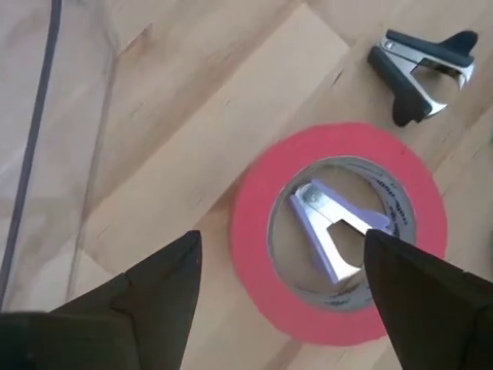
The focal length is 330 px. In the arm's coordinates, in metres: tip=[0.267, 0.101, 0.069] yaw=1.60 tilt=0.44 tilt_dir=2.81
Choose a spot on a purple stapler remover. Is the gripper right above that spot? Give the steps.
Purple stapler remover: at (316, 212)
Where the gripper would land: (257, 230)
Gap right in the picture ≈ 0.035 m
Gap up in the picture ≈ 0.009 m
Picture right, in the arm's axes = (cos(yaw), sin(yaw)) = (cos(1.60), sin(1.60)) = (-0.029, 1.000)
Picture up, in the arm's axes = (-sin(yaw), cos(yaw)) = (-1.000, -0.029)
Move = gap right * picture right + gap up * picture up = 0.035 * (-0.029, 1.000) + 0.009 * (-1.000, -0.029) = (-0.010, 0.035) m
New position = tip + move = (0.267, 0.101) + (-0.010, 0.035) = (0.257, 0.136) m
Distance to move = sqrt((-0.010)^2 + 0.035^2) = 0.036 m
Lined up (within 0.02 m)? 0.036 >= 0.02, so no
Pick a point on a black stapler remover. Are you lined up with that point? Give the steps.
Black stapler remover: at (401, 78)
Where the gripper would land: (257, 230)
Gap right in the picture ≈ 0.085 m
Gap up in the picture ≈ 0.087 m
Picture right, in the arm's axes = (cos(yaw), sin(yaw)) = (cos(1.60), sin(1.60)) = (-0.029, 1.000)
Picture up, in the arm's axes = (-sin(yaw), cos(yaw)) = (-1.000, -0.029)
Move = gap right * picture right + gap up * picture up = 0.085 * (-0.029, 1.000) + 0.087 * (-1.000, -0.029) = (-0.089, 0.082) m
New position = tip + move = (0.267, 0.101) + (-0.089, 0.082) = (0.178, 0.183) m
Distance to move = sqrt((-0.089)^2 + 0.082^2) = 0.121 m
Lined up (within 0.02 m)? 0.121 >= 0.02, so no
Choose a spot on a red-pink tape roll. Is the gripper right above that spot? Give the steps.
Red-pink tape roll: at (268, 268)
Where the gripper would land: (257, 230)
Gap right in the picture ≈ 0.005 m
Gap up in the picture ≈ -0.019 m
Picture right, in the arm's axes = (cos(yaw), sin(yaw)) = (cos(1.60), sin(1.60)) = (-0.029, 1.000)
Picture up, in the arm's axes = (-sin(yaw), cos(yaw)) = (-1.000, -0.029)
Move = gap right * picture right + gap up * picture up = 0.005 * (-0.029, 1.000) + (-0.019) * (-1.000, -0.029) = (0.019, 0.006) m
New position = tip + move = (0.267, 0.101) + (0.019, 0.006) = (0.286, 0.107) m
Distance to move = sqrt(0.019^2 + 0.006^2) = 0.01992 m
Lined up (within 0.02 m)? 0.01992 < 0.02, so yes
